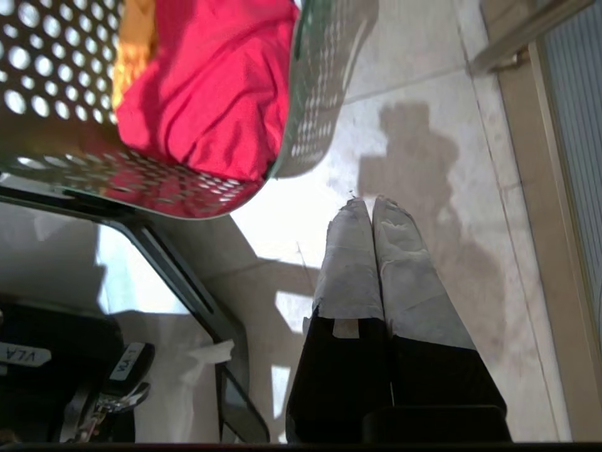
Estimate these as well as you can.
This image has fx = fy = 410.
Which one is closer up, the basket at (x=15, y=76) or point (x=402, y=31)? Reply in plain English.
Answer: It looks like the basket at (x=15, y=76) is nearer.
Q: distance between the red garment at (x=216, y=93) and point (x=49, y=169)? Reply in plain English.
Answer: Roughly 208 mm.
Say the depth of point (x=459, y=37). Reply in plain English.
Answer: Somewhere near 609 mm.
How far away does the red garment at (x=216, y=93) sit from the point where this was shot? Reply in plain English.
Answer: I'd say 508 mm.
Which is the closer of the two, point (x=599, y=377) or point (x=534, y=421)? Reply in plain English.
Answer: I'd say point (x=599, y=377).
